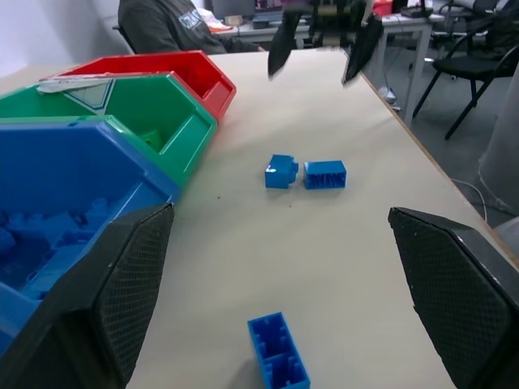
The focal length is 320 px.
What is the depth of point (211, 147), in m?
0.352
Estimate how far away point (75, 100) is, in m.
0.313
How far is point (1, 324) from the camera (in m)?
0.108
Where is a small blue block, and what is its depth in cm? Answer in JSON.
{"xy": [281, 169], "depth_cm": 27.5}
